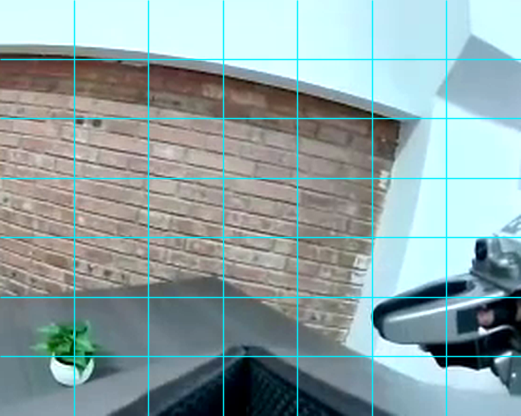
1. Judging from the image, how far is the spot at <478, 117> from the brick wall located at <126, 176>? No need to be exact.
About 1206 millimetres.
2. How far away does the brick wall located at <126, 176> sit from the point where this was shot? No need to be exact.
About 927 millimetres.
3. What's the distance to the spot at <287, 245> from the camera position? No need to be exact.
About 987 millimetres.
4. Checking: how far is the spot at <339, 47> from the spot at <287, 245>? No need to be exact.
About 673 millimetres.
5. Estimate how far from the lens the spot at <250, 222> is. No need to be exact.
About 971 millimetres.
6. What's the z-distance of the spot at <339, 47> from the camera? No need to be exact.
About 805 millimetres.
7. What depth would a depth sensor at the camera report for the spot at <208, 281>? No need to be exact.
About 907 millimetres.
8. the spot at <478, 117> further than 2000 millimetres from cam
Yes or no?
No.
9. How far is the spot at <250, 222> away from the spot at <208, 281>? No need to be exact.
About 246 millimetres.
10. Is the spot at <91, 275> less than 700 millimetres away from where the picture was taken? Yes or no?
No.
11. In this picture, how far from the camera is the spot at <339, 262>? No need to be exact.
About 1005 millimetres.
